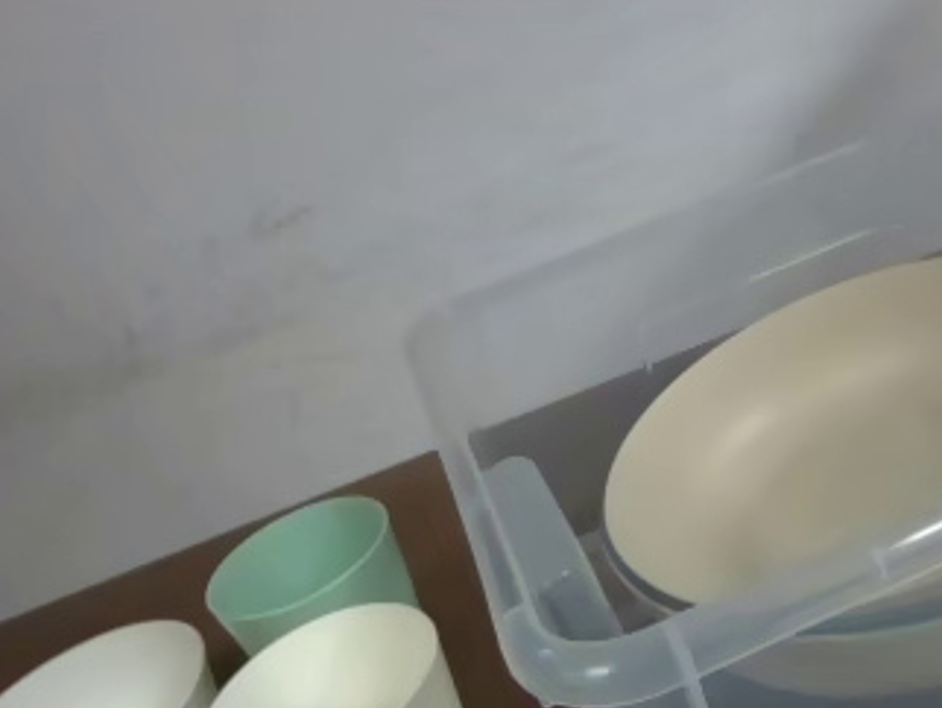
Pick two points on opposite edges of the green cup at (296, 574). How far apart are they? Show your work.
True size: about 8.0 cm
Endpoints: (206, 602), (396, 544)
Size in the image = sqrt((396 - 206)^2 + (602 - 544)^2) = 199 px
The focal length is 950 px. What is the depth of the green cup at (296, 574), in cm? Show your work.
Distance from the camera = focal length * true size / size in the image = 950 * 8.0 / 199 = 38.2 cm
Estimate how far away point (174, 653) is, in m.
0.433
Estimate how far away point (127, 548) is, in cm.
61.1
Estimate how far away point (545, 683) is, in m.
0.191
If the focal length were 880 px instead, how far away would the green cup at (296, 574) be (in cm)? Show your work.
Distance from the camera = focal length * true size / size in the image = 880 * 8.0 / 199 = 35.4 cm
